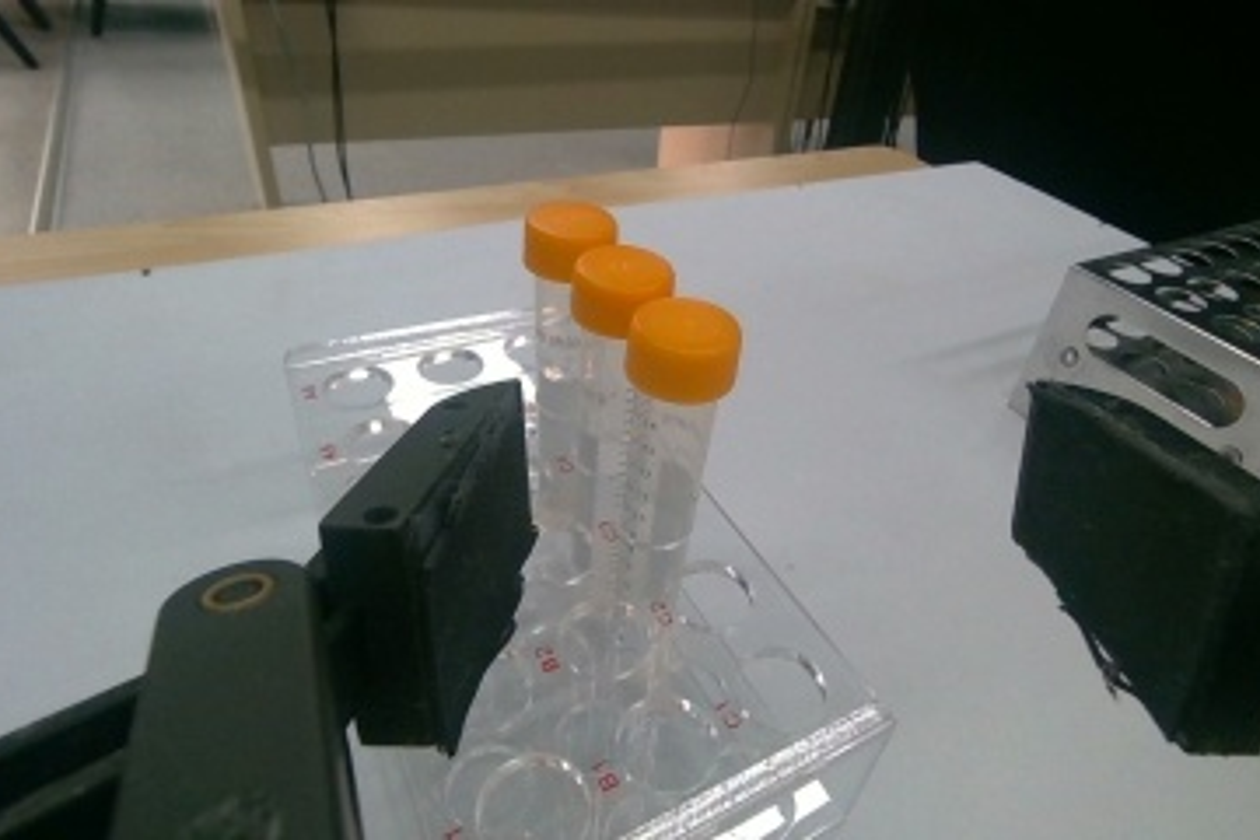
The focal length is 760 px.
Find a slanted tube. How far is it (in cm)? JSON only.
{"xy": [568, 225], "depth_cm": 16.9}
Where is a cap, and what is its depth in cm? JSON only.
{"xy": [684, 348], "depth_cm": 13.4}
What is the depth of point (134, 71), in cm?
266.2
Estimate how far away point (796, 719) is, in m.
0.139
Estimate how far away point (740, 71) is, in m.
1.701
